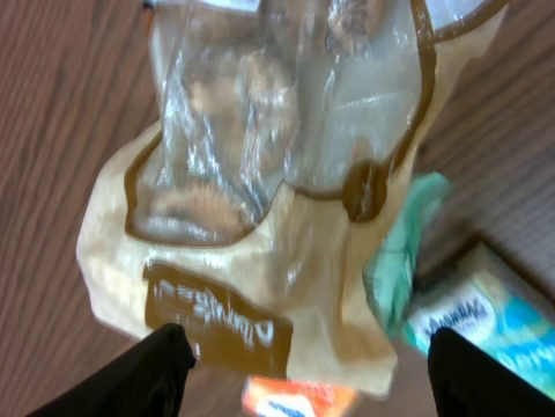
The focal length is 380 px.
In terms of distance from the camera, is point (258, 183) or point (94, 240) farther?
point (94, 240)

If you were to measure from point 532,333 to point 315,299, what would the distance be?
0.09 metres

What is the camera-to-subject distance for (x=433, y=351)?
0.09m

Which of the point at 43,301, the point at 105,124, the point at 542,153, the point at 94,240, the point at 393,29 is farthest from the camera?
the point at 43,301

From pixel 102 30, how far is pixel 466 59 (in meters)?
0.16

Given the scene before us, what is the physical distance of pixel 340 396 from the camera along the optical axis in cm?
18.9

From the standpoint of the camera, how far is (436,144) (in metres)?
0.15

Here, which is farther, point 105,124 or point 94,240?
point 105,124

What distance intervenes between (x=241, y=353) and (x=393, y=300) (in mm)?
69

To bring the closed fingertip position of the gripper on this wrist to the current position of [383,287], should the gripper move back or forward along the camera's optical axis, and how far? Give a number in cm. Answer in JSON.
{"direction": "forward", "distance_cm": 4.8}

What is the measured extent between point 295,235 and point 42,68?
16.2 cm

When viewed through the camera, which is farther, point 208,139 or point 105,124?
point 105,124

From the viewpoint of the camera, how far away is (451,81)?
134mm

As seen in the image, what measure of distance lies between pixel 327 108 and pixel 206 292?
0.09m

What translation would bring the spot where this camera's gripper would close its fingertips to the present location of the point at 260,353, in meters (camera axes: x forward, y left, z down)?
(0.063, 0.015, 0.026)

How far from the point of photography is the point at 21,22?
0.19 m

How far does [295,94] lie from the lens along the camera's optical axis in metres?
0.13

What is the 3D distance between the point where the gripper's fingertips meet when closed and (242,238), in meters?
0.06

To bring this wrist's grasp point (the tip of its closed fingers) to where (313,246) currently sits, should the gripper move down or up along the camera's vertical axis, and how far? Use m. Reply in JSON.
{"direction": "up", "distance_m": 0.020}

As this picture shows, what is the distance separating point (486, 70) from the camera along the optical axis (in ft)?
0.44

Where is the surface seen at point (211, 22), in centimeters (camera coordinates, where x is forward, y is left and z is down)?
(12.8, 2.2, -6.3)

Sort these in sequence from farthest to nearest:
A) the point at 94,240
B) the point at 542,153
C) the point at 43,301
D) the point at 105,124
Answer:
the point at 43,301
the point at 105,124
the point at 94,240
the point at 542,153

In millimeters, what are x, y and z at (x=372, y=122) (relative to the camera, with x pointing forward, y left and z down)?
(130, -34, -30)

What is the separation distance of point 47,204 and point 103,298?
86 millimetres

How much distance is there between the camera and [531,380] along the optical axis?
14.7 cm

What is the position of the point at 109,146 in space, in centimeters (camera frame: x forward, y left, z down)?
(20.6, 8.8, -3.3)

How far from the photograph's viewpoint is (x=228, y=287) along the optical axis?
15.1 centimetres
